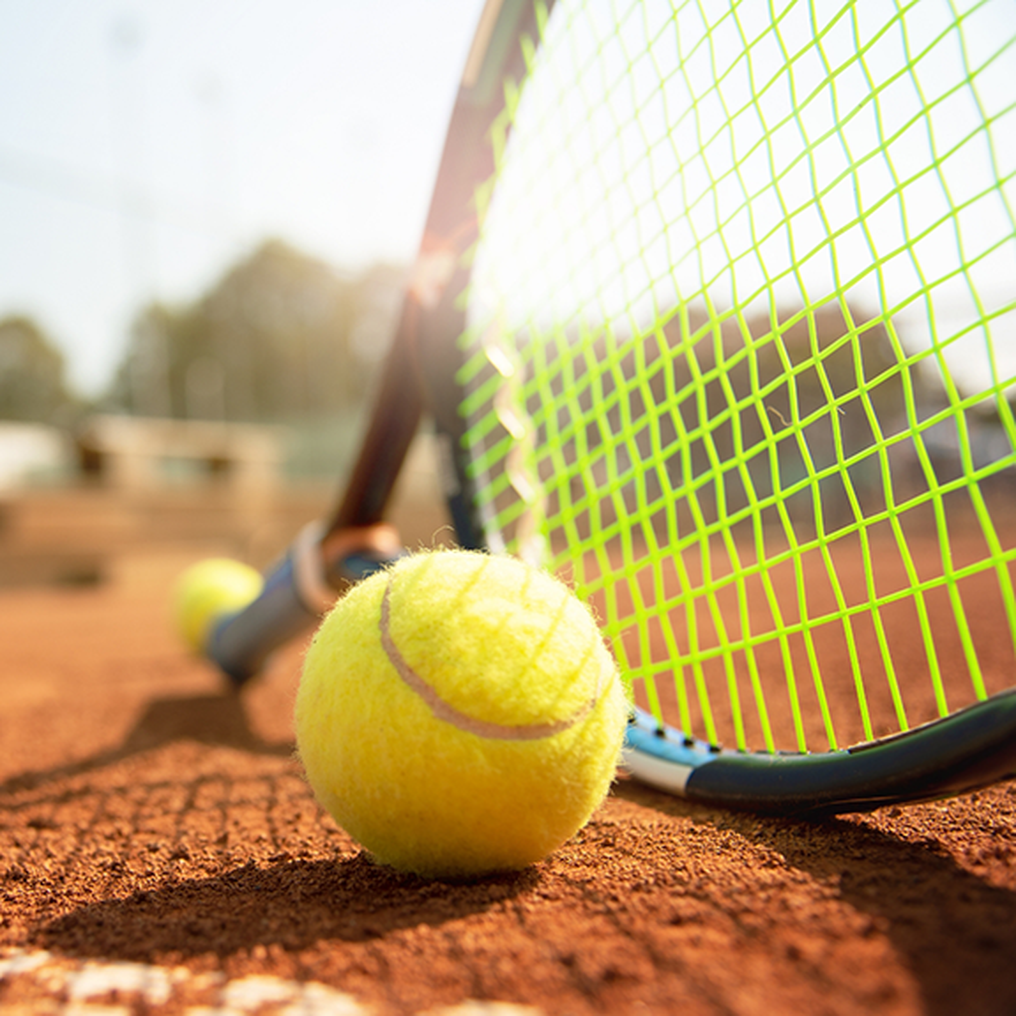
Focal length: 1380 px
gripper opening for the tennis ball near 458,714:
6.6 cm
